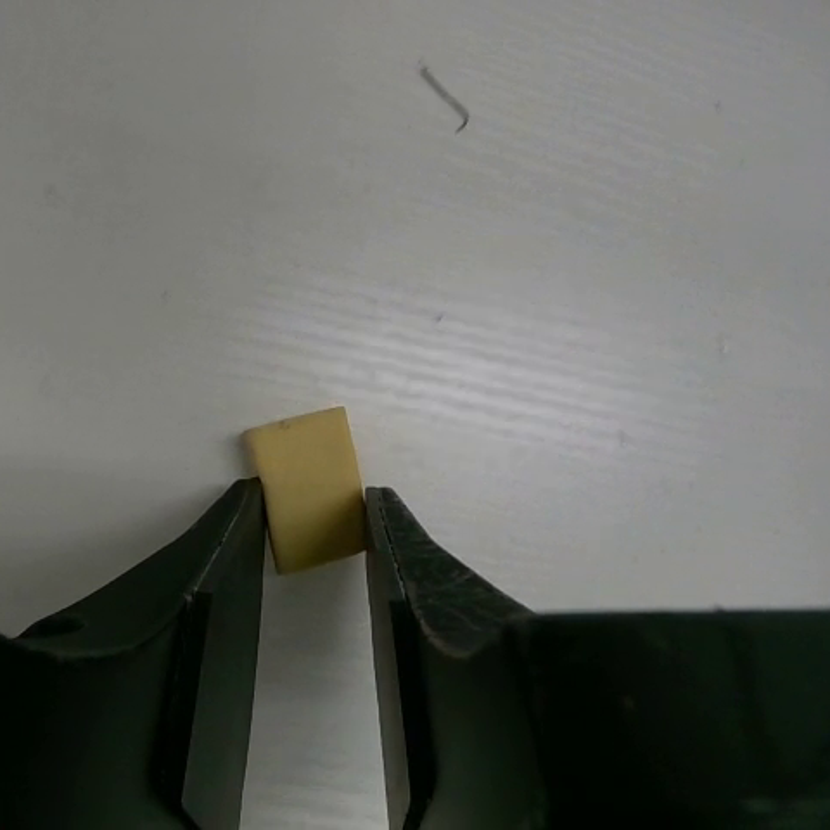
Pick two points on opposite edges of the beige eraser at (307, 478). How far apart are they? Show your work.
True span ≈ 3.2 cm
Edges: (291, 419), (330, 561)
Span in pixels = sqrt((330 - 291)^2 + (561 - 419)^2) = 147 px
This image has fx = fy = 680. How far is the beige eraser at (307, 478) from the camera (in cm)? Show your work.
Depth = focal length * true span / span in pixels = 680 * 3.2 / 147 = 14.8 cm
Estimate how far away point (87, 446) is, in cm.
14.8
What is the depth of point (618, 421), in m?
0.17
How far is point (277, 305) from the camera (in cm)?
15.7
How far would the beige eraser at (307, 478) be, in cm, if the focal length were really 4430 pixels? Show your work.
Depth = focal length * true span / span in pixels = 4430 * 3.2 / 147 = 96.4 cm
